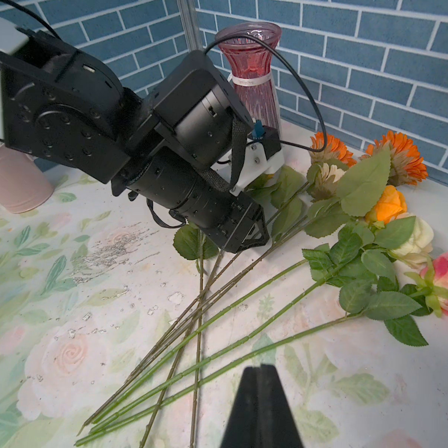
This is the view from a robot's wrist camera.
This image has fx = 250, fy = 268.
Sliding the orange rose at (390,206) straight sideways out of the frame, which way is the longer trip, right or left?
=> left
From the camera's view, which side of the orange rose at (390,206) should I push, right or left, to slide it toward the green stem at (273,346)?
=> right
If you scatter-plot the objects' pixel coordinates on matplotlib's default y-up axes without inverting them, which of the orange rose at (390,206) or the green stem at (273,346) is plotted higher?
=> the green stem
